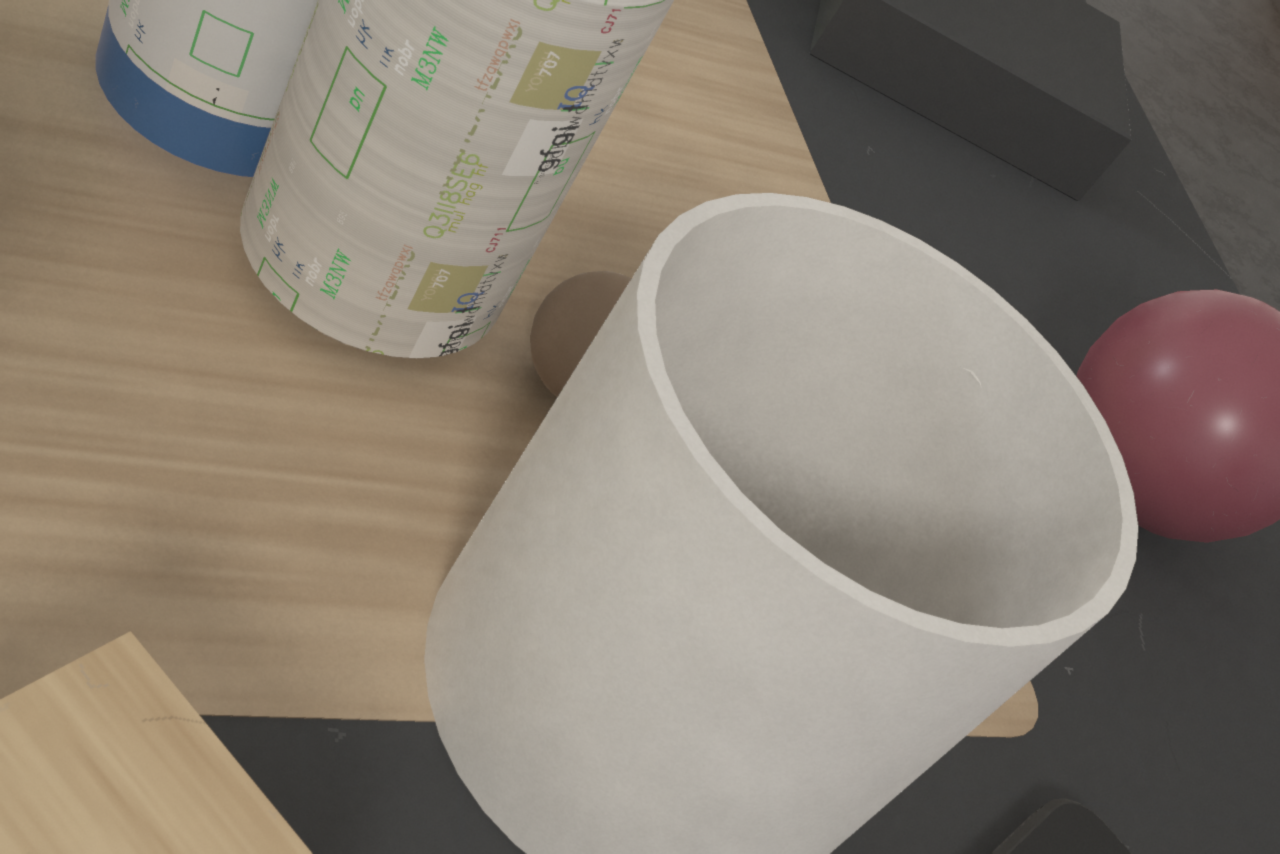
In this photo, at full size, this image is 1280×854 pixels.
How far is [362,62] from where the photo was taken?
11.04 inches

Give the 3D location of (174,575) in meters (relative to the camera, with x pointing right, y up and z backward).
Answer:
(-0.083, -0.026, -0.275)

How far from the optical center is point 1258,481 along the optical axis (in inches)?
14.72

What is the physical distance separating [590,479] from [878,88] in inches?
12.22

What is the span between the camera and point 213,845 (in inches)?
7.37

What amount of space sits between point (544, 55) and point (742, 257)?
0.162 ft

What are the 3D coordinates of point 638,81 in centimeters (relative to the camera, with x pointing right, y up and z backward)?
(0.0, 10.0, -44.8)

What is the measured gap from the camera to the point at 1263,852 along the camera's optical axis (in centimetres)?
35.5

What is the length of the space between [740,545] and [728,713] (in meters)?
0.032

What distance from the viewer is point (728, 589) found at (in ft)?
0.714

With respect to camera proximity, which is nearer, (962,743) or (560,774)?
(560,774)

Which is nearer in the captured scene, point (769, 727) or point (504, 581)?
point (769, 727)

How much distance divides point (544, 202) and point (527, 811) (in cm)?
11.8

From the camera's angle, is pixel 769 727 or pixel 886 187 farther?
pixel 886 187

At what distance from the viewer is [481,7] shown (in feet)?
0.867

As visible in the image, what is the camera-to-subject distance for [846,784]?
9.60 inches

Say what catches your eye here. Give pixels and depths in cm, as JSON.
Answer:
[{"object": "ball", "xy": [1194, 411], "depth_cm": 37.2}]

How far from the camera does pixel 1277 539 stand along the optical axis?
44.3 cm
